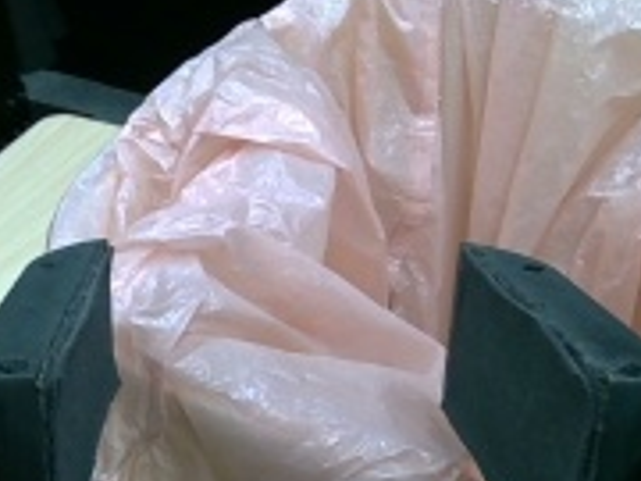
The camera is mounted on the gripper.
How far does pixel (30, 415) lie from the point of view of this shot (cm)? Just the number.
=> 7.1
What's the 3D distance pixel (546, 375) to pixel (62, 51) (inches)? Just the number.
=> 70.5
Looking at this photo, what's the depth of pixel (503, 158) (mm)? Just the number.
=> 230
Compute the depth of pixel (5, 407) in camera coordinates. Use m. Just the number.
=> 0.071
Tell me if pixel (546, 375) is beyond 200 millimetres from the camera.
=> No
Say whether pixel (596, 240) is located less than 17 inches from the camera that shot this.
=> Yes
